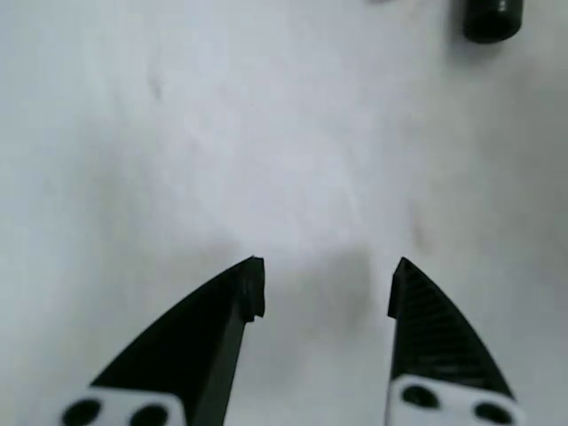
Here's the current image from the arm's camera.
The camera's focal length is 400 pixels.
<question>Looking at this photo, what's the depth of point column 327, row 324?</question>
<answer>13.8cm</answer>
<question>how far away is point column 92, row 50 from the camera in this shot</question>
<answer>18.2cm</answer>
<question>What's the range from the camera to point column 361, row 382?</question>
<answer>13.2cm</answer>
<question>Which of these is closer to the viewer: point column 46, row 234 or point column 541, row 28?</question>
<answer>Point column 541, row 28</answer>
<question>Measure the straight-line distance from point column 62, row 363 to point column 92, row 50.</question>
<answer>13.5cm</answer>
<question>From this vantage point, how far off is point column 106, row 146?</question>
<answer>17.2cm</answer>
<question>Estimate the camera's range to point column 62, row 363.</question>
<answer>15.9cm</answer>
